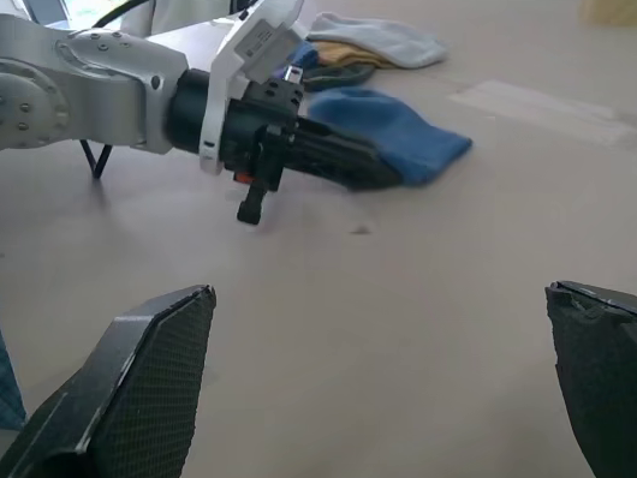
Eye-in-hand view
- camera-to-tabletop near <438, 227> distance: 25.5 cm
- camera-to-point <510, 89> distance: 39.6 cm
- camera-to-point <158, 466> distance: 7.0 cm
- camera-to-point <470, 90> distance: 40.5 cm
- camera-to-point <345, 63> distance: 46.7 cm
- camera-to-point <202, 163> distance: 28.6 cm
- dist point <345, 63> to the tabletop near <438, 227>: 27.2 cm
- depth reading for point <404, 132>: 33.3 cm
